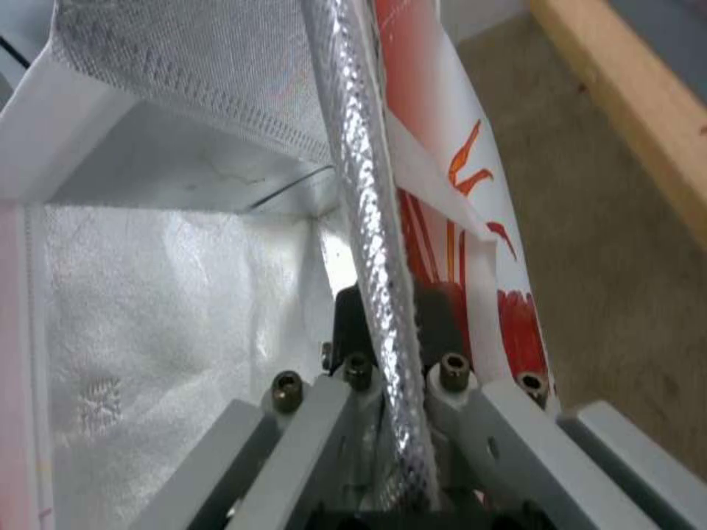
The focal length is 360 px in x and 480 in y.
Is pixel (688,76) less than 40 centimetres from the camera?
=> yes
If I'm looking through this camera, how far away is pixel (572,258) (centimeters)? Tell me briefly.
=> 89.0 centimetres, roughly.
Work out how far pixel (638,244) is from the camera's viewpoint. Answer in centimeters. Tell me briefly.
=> 85.5 centimetres, roughly.
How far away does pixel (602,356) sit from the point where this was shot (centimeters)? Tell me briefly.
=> Approximately 79.5 centimetres.
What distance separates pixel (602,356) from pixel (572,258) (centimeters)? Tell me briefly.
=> approx 19.0 centimetres
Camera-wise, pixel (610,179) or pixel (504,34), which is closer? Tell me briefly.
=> Pixel (610,179), it seems.
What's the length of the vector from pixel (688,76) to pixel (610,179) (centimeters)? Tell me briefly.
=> roughly 83.4 centimetres
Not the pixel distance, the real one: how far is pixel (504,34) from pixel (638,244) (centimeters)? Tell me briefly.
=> Looks like 69.1 centimetres.
